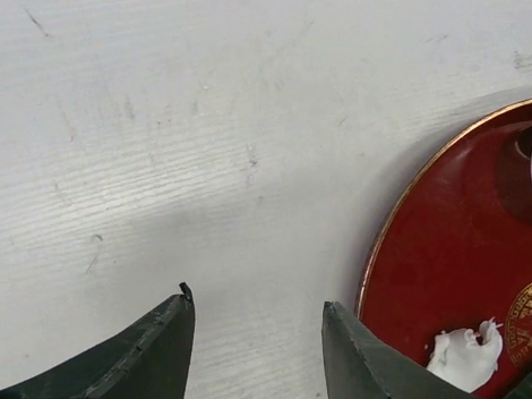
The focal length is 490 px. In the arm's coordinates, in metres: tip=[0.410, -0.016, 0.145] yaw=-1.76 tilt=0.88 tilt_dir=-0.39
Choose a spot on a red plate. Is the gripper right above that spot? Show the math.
Red plate: at (477, 259)
Going straight down, the gripper lands at: (211, 275)
Offset right in the picture: about 0.172 m
Offset up in the picture: about 0.010 m
Picture right, in the arm's axes = (cos(yaw), sin(yaw)) = (cos(-1.76), sin(-1.76)) = (-0.188, -0.982)
Picture up, in the arm's axes = (-sin(yaw), cos(yaw)) = (0.982, -0.188)
Move = offset right * picture right + offset up * picture up = 0.172 * (-0.188, -0.982) + 0.010 * (0.982, -0.188) = (-0.023, -0.171) m
Goal = tip + move = (0.410, -0.016) + (-0.023, -0.171) = (0.387, -0.187) m
Length of the move = sqrt((-0.023)^2 + (-0.171)^2) = 0.173 m
Lined up (within 0.02 m)? 0.173 >= 0.02, so no
